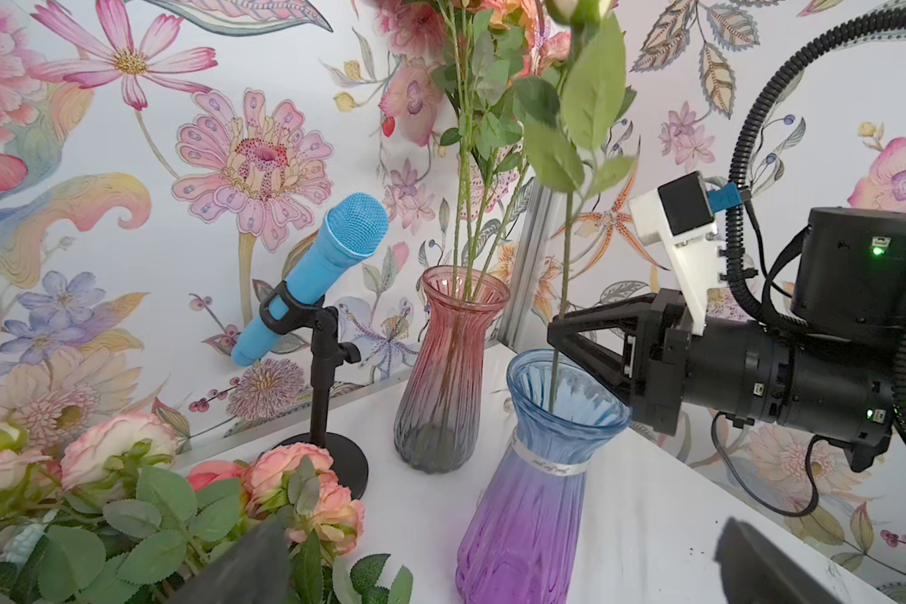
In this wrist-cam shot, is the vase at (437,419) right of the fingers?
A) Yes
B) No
B
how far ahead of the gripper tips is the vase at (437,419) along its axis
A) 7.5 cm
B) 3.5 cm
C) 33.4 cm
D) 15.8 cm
C
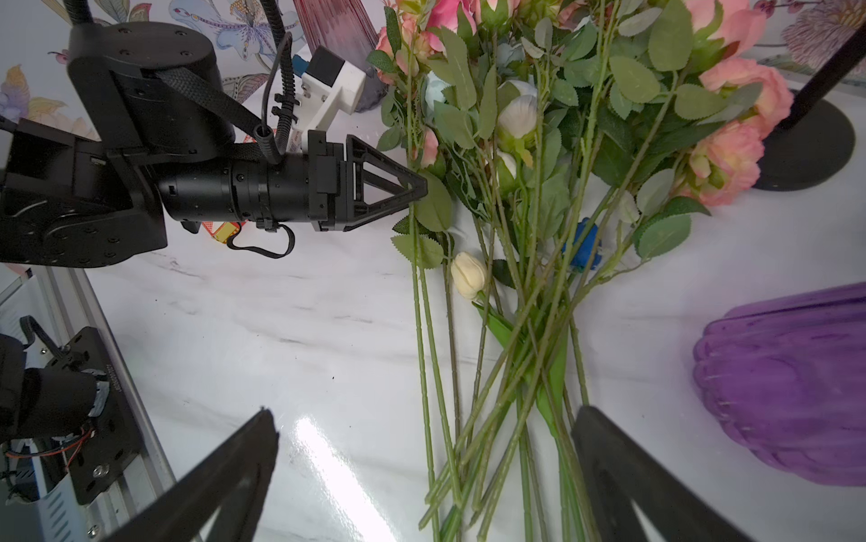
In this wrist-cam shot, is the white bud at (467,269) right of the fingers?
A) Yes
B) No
A
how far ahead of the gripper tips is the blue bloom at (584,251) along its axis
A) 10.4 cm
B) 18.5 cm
B
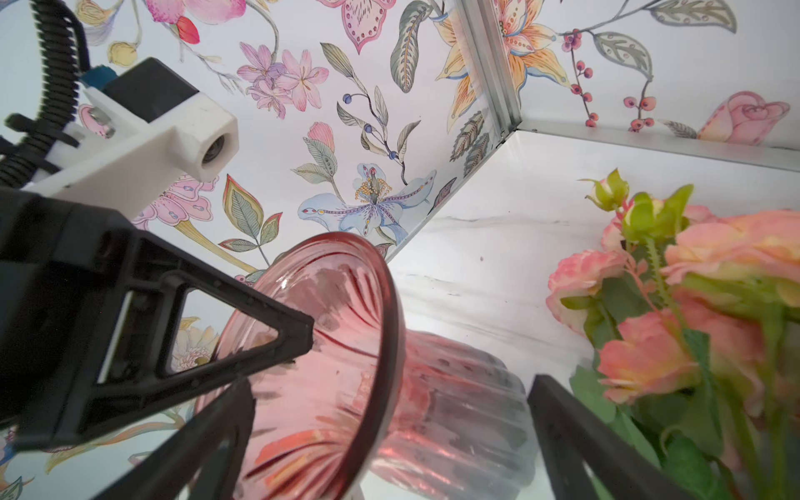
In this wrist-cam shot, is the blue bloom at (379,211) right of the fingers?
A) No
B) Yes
A
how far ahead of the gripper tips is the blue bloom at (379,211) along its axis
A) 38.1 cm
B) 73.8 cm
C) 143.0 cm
A
